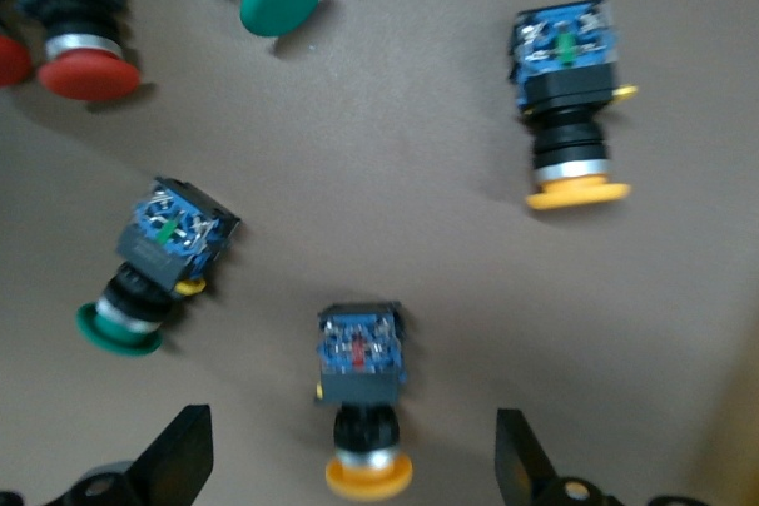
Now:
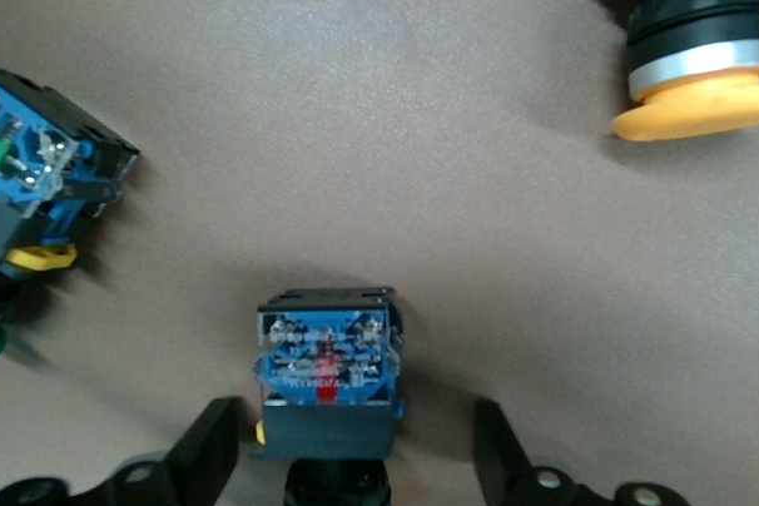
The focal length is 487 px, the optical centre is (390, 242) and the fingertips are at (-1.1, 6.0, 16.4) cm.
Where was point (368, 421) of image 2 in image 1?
[382, 382]
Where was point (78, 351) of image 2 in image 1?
[202, 344]
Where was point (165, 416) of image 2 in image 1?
[257, 384]
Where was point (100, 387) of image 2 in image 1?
[216, 367]
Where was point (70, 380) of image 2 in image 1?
[197, 363]
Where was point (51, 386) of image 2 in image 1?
[186, 367]
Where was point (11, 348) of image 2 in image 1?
[163, 344]
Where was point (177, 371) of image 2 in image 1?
[264, 355]
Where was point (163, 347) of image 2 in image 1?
[256, 340]
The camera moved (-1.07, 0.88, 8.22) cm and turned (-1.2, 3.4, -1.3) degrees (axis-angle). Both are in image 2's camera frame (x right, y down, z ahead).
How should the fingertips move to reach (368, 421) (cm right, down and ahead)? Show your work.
Same point in image 1: (382, 382)
Lens distortion: small
Without the rotation = (382, 382) rotated by (1.2, -3.4, 1.3) degrees = (350, 371)
Shift in y = 371 - 421 = -50 px
Pixels from centre = 371 - 242 = 129 px
Depth = (focal length * move down - pixels from centre * move ahead) / shift = (487 * 0.88 - 129 * 8.22) / (-50) = (428.56 - 1060.38) / (-50) = -631.82 / (-50) = 12.6 cm
Right of the camera = (x - centre x) * depth / focal length = (368 - 390) * 12.6 / 487 = -0.6 cm
Down from the camera = (y - centre y) * depth / focal length = (421 - 242) * 12.6 / 487 = 4.6 cm
Offset = (right, down, depth) - fingertips = (-0.6, 4.6, 12.6) - (-1.1, 6.0, 16.4) = (0.5, -1.4, -3.8) cm
If I closed now, would that point be between the fingertips? maybe
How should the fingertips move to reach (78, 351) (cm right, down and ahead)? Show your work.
Same point in image 1: (202, 344)
Lens distortion: small
Without the rotation = (202, 344) rotated by (1.2, -3.4, 1.3) degrees = (167, 331)
Shift in x = 167 - 78 = 89 px
Pixels from centre = 167 - 390 = -223 px
Depth = (focal length * move right - pixels from centre * move ahead) / shift = (487 * (-1.07) - (-223) * 8.22) / 89 = (-521.09 - (-1833.06)) / 89 = 1311.97 / 89 = 14.7 cm
Right of the camera = (x - centre x) * depth / focal length = (78 - 390) * 14.7 / 487 = -9.4 cm
Down from the camera = (y - centre y) * depth / focal length = (351 - 242) * 14.7 / 487 = 3.3 cm
Offset = (right, down, depth) - fingertips = (-9.4, 3.3, 14.7) - (-1.1, 6.0, 16.4) = (-8.3, -2.7, -1.7) cm
If I closed now, would that point be between the fingertips? no
